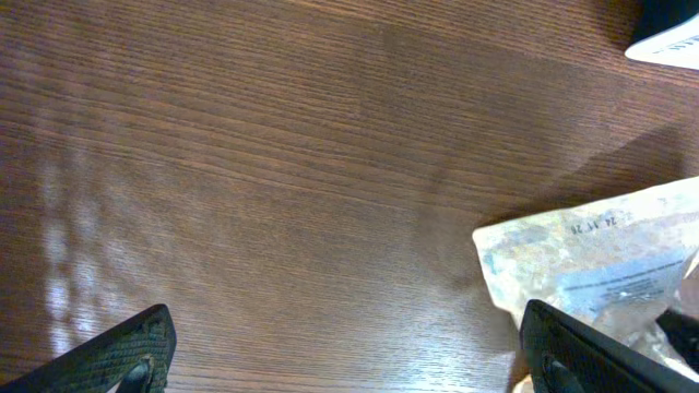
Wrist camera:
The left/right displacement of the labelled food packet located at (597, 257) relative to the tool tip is 6.7 in to the right.
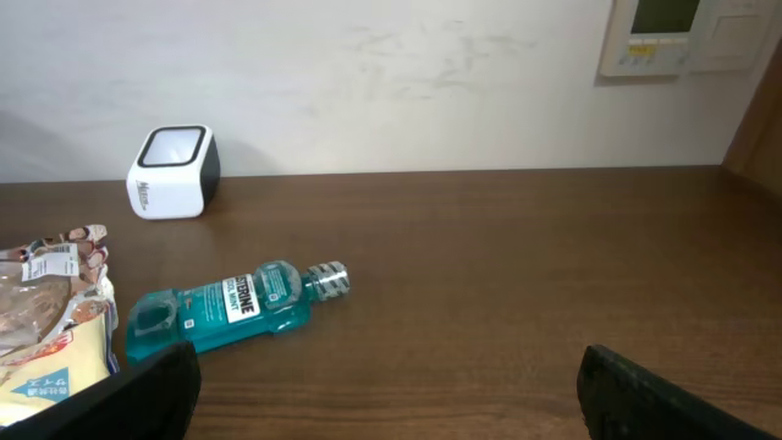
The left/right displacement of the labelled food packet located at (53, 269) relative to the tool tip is 11.9 in to the left.
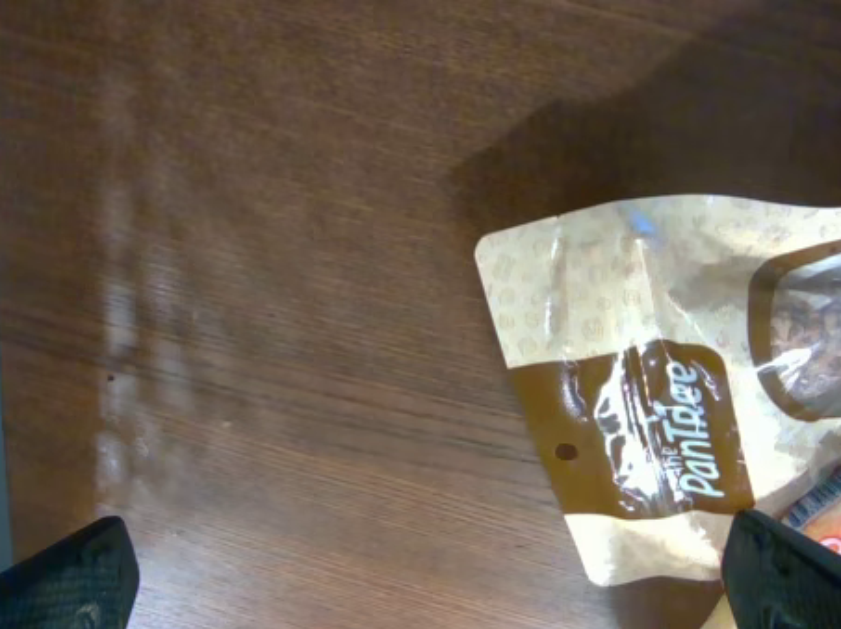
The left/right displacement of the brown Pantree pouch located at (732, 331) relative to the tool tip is 3.4 in to the right.
